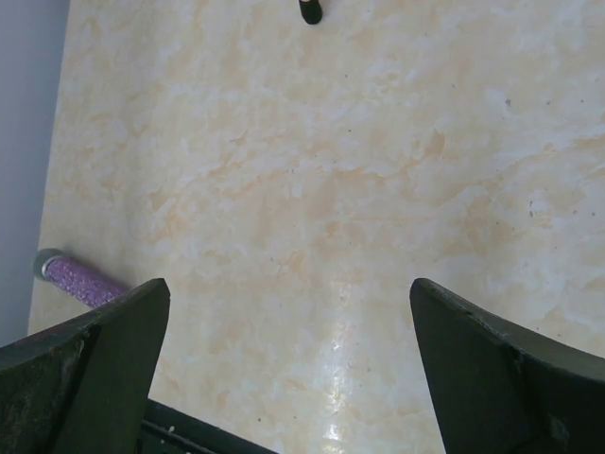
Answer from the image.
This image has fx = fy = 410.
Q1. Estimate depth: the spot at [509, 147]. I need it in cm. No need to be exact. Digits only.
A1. 29

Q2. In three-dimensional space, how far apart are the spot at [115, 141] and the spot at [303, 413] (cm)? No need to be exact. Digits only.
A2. 46

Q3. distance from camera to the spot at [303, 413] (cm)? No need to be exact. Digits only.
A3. 36

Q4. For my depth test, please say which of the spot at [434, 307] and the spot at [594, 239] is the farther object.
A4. spot at [594, 239]

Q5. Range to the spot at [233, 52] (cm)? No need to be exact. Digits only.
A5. 47

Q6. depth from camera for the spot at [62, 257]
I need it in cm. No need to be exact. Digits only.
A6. 59

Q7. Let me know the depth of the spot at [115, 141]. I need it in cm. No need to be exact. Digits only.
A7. 59

